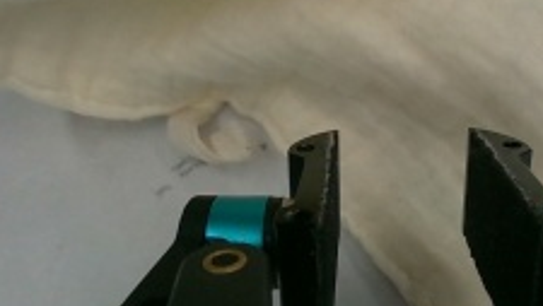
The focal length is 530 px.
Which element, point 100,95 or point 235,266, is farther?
point 100,95

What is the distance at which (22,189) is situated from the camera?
15.6cm

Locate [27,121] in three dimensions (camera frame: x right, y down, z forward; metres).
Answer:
(-0.071, -0.009, 0.167)

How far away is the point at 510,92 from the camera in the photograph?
0.324 feet

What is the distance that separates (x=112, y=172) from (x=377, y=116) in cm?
7.9

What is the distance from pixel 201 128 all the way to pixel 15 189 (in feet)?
0.178

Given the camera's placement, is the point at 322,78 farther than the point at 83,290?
No

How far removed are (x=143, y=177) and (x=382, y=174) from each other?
65mm

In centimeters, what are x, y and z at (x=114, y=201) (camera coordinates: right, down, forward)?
(-4.1, 1.3, 14.7)

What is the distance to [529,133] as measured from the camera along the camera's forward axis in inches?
3.87

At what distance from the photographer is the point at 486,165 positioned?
81mm

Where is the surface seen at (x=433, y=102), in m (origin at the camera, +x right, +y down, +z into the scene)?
(0.033, -0.010, 0.104)

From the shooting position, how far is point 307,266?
6.8 centimetres

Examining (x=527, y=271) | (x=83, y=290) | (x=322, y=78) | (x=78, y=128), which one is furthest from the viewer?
(x=78, y=128)

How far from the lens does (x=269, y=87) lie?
5.34 inches

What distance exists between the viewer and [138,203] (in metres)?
0.144

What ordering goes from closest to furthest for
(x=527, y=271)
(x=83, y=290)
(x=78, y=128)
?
(x=527, y=271), (x=83, y=290), (x=78, y=128)

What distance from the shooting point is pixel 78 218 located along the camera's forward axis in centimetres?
14.7

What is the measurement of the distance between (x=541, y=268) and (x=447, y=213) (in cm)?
5.8

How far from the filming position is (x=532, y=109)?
0.098m

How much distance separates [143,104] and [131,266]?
0.045 metres

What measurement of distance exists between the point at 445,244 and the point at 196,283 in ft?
0.236

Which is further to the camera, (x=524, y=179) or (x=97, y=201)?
(x=97, y=201)
